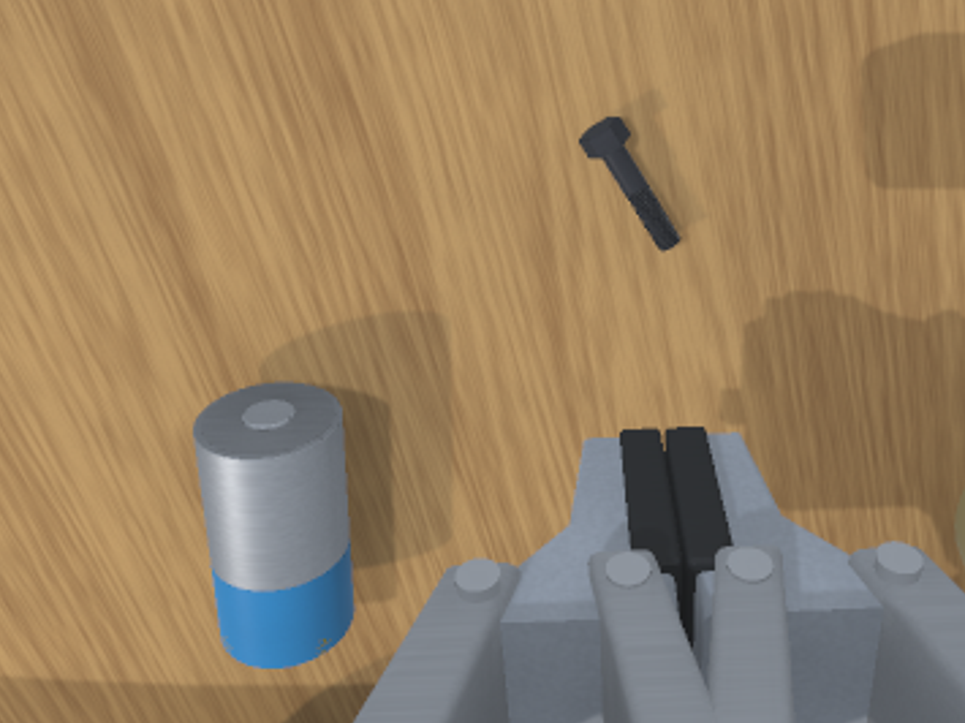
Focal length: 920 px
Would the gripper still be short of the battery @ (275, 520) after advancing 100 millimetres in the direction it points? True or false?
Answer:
false
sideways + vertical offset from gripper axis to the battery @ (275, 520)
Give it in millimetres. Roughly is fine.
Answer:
left: 78, down: 62
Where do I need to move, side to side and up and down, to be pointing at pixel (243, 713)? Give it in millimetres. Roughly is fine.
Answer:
left: 109, down: 159
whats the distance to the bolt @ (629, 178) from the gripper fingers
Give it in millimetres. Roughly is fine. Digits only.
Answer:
95
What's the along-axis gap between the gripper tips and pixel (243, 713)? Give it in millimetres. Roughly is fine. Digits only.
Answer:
95
